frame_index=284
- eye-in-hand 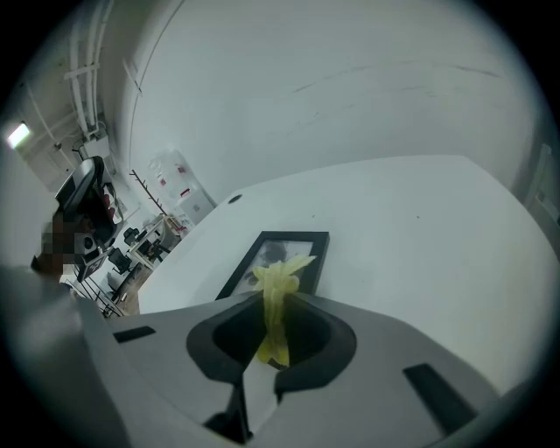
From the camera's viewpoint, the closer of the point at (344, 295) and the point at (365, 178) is the point at (344, 295).
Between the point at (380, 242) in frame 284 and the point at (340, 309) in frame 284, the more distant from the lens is the point at (380, 242) in frame 284.
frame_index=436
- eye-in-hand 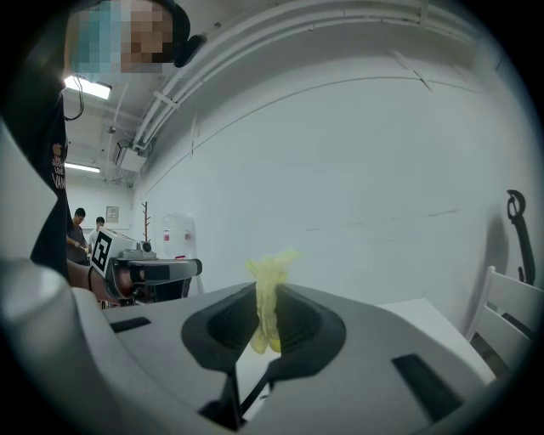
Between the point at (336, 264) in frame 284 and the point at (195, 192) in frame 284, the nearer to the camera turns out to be the point at (336, 264) in frame 284.
